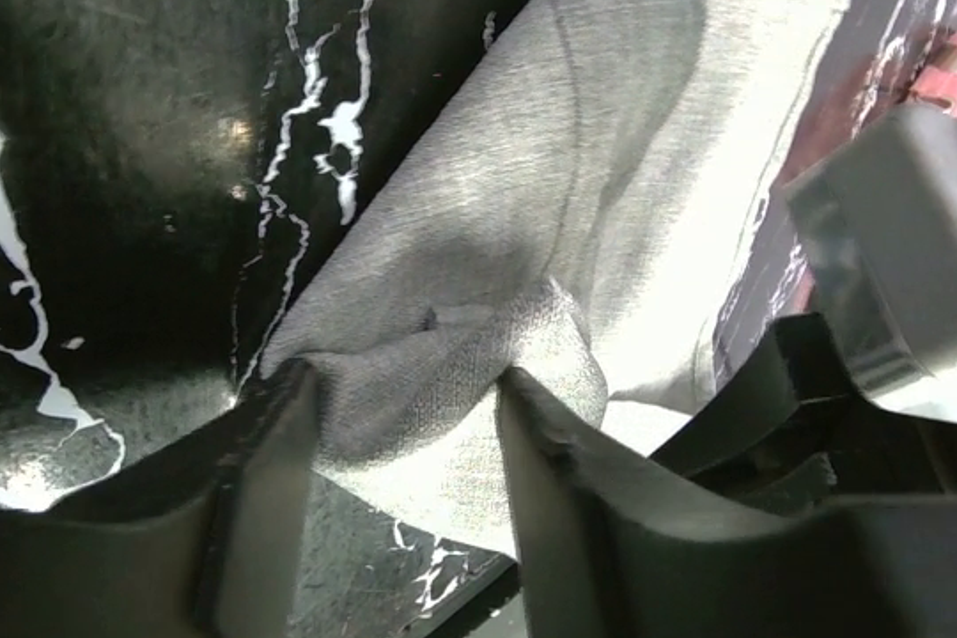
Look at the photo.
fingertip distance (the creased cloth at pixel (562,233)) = 0.071 meters
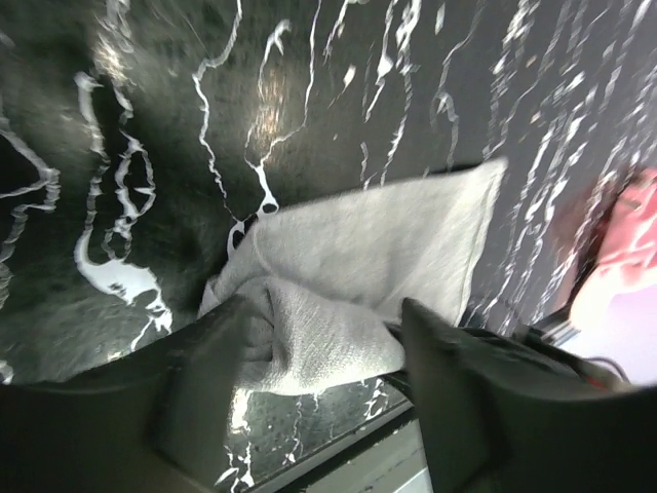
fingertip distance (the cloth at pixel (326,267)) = 0.065 meters
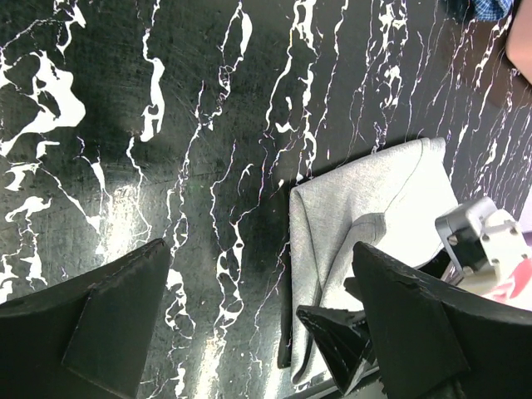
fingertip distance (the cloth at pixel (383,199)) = 0.269 meters
